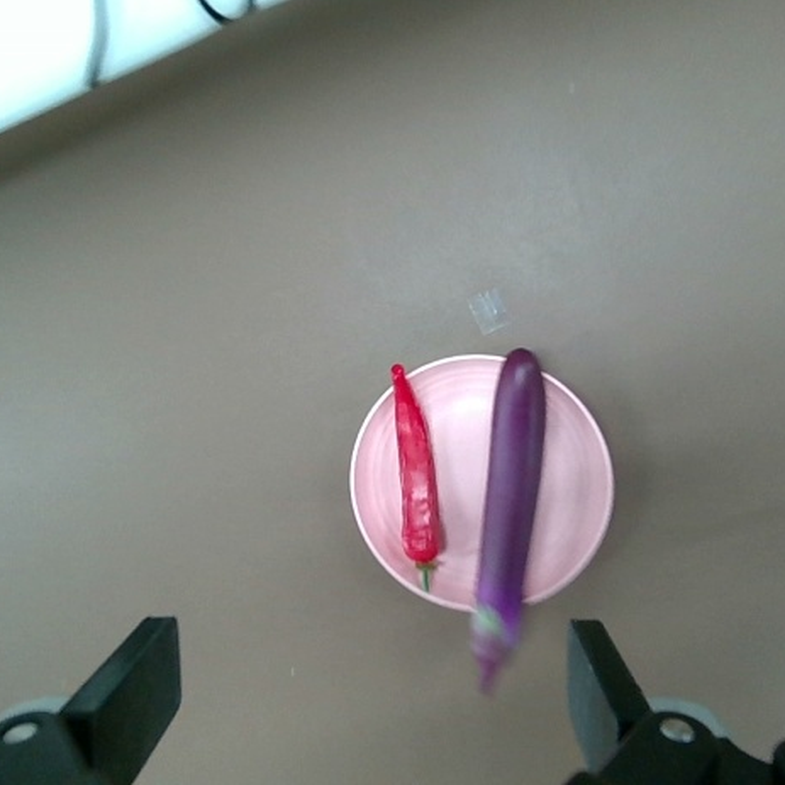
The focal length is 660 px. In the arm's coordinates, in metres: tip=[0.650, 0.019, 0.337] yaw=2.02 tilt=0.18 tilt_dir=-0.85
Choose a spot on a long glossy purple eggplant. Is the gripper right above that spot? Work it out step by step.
Long glossy purple eggplant: pixel (519, 416)
Spot straight below the gripper: (483, 405)
Error right in the picture ≈ 0.028 m
Error up in the picture ≈ -0.001 m
Picture right, in the arm's axes = (cos(yaw), sin(yaw)) = (cos(2.02), sin(2.02)) = (-0.434, 0.901)
Picture up, in the arm's axes = (-sin(yaw), cos(yaw)) = (-0.901, -0.434)
Move = error right · picture right + error up · picture up = 0.028 · (-0.434, 0.901) + (-0.001) · (-0.901, -0.434) = (-0.011, 0.026) m
Target = tip + move = (0.650, 0.019) + (-0.011, 0.026) = (0.639, 0.045) m
Distance to move = √((-0.011)² + 0.026²) = 0.028 m
Lined up (within 0.02 m)? 0.028 ≥ 0.02, so no
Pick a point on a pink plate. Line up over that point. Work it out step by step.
Pink plate: pixel (455, 387)
Spot straight below the gripper: (483, 405)
Error right in the picture ≈ -0.021 m
Error up in the picture ≈ 0.014 m
Picture right, in the arm's axes = (cos(yaw), sin(yaw)) = (cos(2.02), sin(2.02)) = (-0.434, 0.901)
Picture up, in the arm's axes = (-sin(yaw), cos(yaw)) = (-0.901, -0.434)
Move = error right · picture right + error up · picture up = -0.021 · (-0.434, 0.901) + 0.014 · (-0.901, -0.434) = (-0.003, -0.025) m
Target = tip + move = (0.650, 0.019) + (-0.003, -0.025) = (0.647, -0.006) m
Distance to move = √((-0.003)² + (-0.025)²) = 0.025 m
Lined up before the move (within 0.02 m)? 0.025 ≥ 0.02, so no
